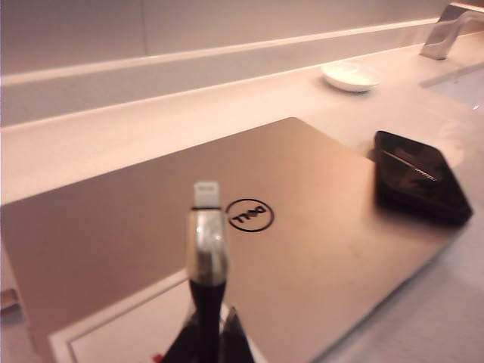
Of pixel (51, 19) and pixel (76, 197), pixel (51, 19) is higher.
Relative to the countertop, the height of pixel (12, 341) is 0 millimetres.
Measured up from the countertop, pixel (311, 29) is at 61 millimetres.
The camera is 215 millimetres above the countertop.
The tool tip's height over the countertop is 126 millimetres.
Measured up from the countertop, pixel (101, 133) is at 0 millimetres.
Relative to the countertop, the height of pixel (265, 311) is 22 millimetres.
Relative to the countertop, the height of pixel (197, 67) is 34 millimetres.
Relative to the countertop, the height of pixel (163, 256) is 22 millimetres.
